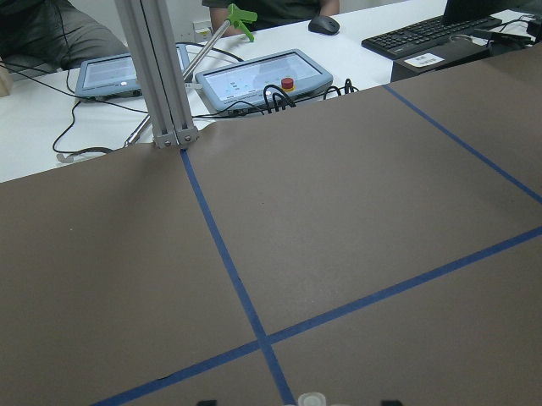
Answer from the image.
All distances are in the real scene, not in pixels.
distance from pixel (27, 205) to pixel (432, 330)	53.8 cm
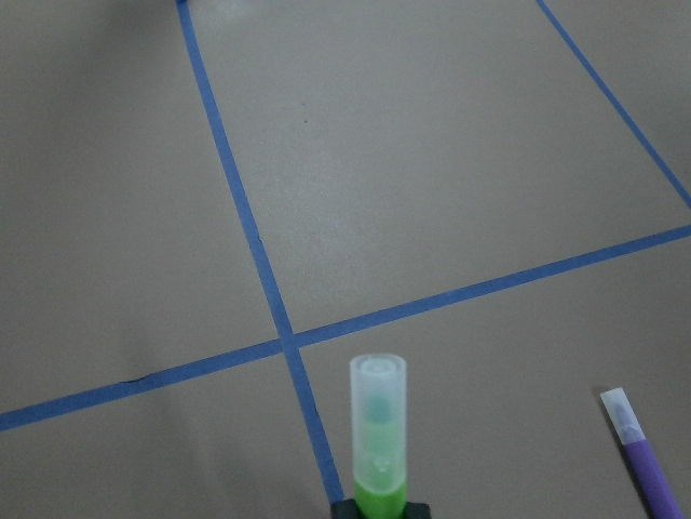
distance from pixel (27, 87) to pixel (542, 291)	43.7 cm
